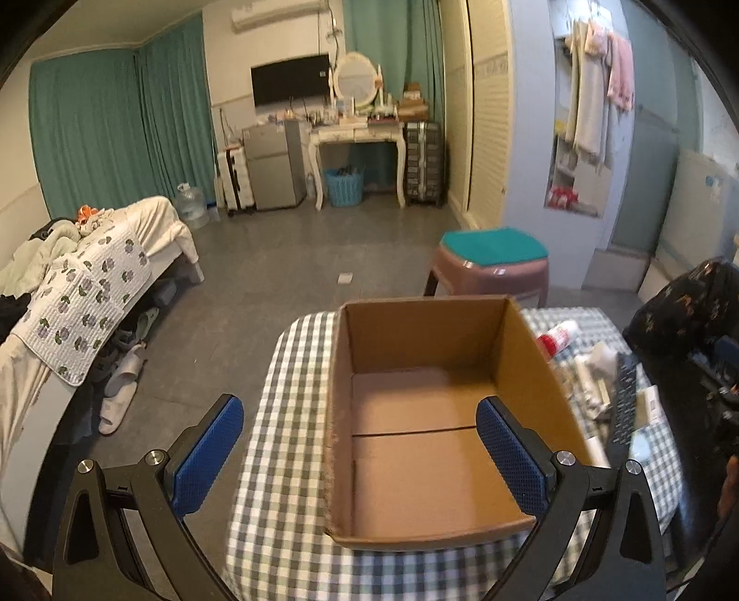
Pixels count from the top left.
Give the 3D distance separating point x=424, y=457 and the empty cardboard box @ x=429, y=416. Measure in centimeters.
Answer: approx. 4.9 cm
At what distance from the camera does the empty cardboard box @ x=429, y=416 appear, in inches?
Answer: approx. 11.5 in
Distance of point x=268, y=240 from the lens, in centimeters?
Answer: approx. 193.0 cm
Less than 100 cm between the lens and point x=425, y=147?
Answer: no
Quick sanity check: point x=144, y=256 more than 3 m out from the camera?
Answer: no
